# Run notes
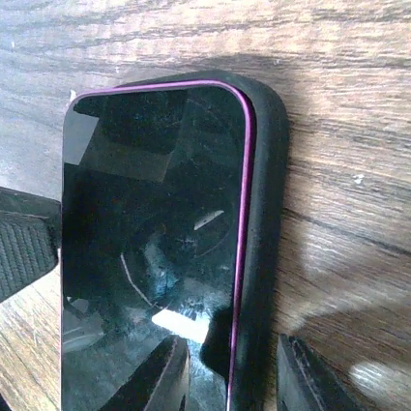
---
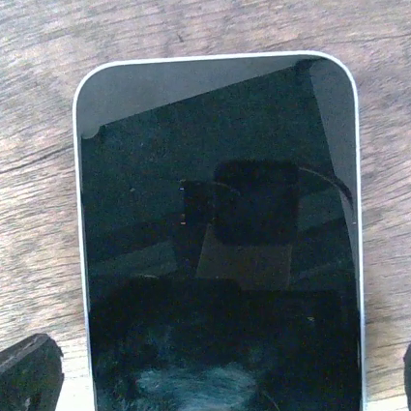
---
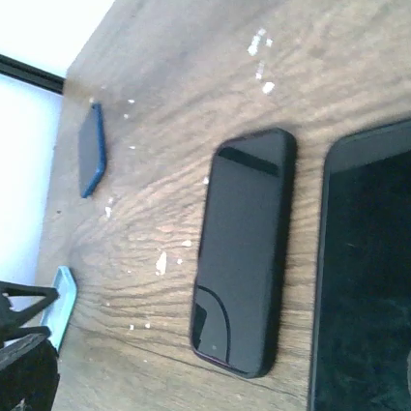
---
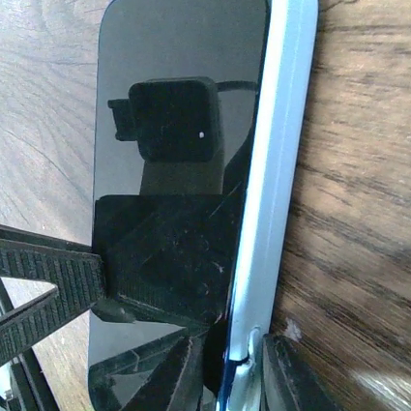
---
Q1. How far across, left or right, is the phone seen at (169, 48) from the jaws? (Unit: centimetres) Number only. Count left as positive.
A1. 1.8

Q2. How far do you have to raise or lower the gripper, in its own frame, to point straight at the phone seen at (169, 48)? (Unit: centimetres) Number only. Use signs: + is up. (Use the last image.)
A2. 7.1

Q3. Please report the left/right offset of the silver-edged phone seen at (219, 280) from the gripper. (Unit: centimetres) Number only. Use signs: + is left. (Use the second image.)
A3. 0.4

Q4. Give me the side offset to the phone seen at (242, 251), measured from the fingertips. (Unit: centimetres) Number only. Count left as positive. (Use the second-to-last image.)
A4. -0.7

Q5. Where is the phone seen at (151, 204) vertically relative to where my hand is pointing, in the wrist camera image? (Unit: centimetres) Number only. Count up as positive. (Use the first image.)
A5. 3.1

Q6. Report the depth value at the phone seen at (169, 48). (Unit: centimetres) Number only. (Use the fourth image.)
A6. 10.3

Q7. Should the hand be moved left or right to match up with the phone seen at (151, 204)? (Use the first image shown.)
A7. left

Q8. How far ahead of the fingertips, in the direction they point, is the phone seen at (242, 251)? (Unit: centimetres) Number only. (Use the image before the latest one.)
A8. 13.4

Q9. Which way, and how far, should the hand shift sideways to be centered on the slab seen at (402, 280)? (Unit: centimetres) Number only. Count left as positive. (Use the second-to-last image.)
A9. -7.0

